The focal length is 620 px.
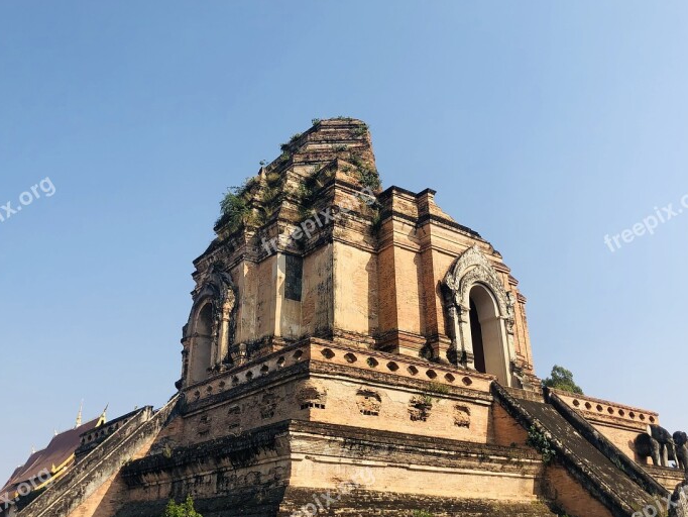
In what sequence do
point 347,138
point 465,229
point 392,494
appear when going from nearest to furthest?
point 392,494
point 465,229
point 347,138

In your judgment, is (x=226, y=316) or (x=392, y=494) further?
(x=226, y=316)

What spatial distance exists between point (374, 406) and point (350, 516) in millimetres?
3666

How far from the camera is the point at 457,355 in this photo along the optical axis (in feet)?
60.4

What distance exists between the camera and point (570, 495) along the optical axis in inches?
546

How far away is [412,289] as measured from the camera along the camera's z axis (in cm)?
1935

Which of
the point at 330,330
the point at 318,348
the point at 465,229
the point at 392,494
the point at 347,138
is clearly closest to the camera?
the point at 392,494

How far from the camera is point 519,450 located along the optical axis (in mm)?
14326

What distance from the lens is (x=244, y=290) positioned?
20.7m

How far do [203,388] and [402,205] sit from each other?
8.63 metres

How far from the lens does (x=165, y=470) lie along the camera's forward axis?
584 inches

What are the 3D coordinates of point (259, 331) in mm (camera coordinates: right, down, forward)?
(-2653, 2303, 19684)

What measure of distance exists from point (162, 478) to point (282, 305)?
631 centimetres

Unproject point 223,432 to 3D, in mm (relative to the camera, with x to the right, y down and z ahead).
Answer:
(-3136, 4526, 16284)

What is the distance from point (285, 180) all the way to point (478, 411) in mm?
10721

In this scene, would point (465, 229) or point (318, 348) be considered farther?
point (465, 229)

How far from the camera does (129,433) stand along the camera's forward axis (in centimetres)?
1765

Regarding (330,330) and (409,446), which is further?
(330,330)

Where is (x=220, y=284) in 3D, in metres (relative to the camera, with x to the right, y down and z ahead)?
(-4.28, 0.89, 21.64)

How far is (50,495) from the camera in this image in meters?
15.4

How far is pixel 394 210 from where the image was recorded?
798 inches

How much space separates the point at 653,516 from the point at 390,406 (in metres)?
5.82

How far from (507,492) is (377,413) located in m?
3.31
